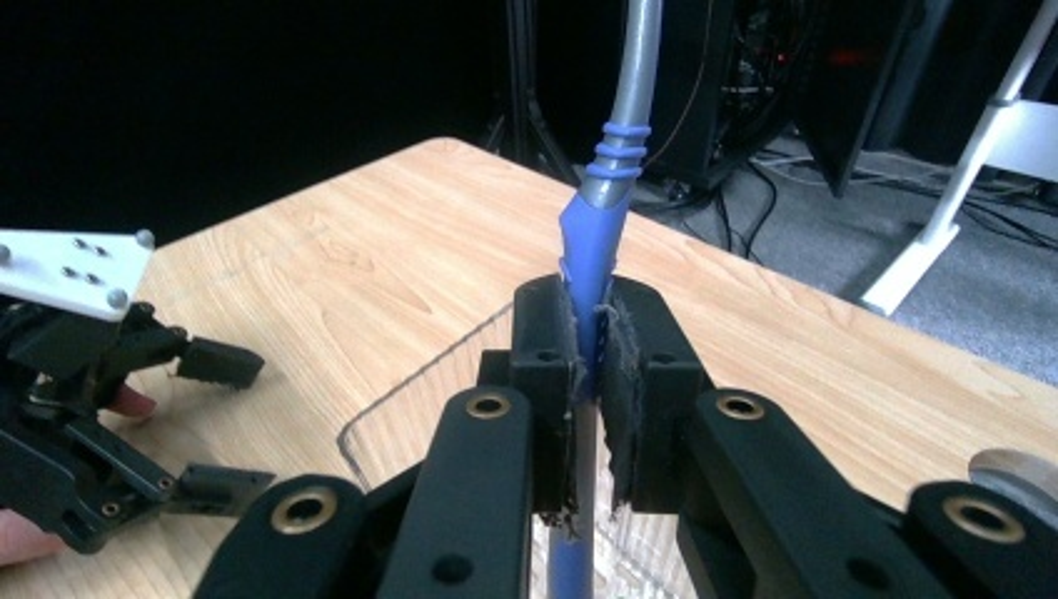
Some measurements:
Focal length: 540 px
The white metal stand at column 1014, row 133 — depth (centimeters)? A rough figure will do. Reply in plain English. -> The white metal stand at column 1014, row 133 has a depth from the camera of 114 cm.
